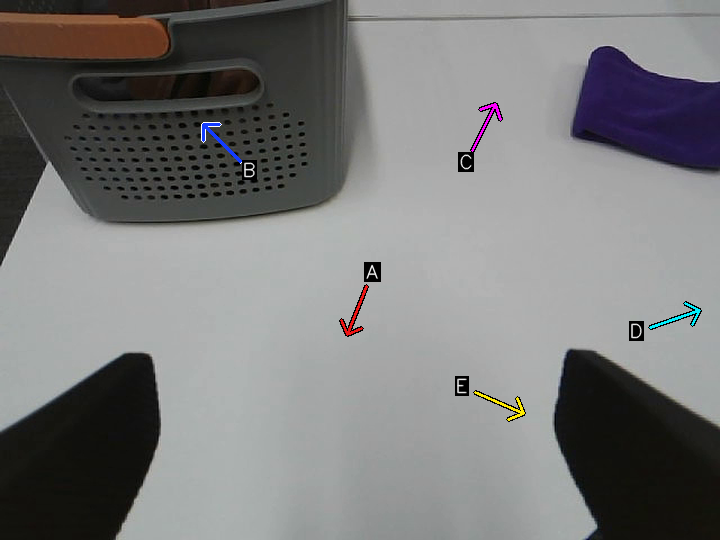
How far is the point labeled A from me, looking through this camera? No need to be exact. 403 millimetres
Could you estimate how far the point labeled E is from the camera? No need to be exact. 367 millimetres
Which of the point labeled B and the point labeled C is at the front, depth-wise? the point labeled B
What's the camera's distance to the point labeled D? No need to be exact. 419 millimetres
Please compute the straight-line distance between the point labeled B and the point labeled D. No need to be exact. 386 millimetres
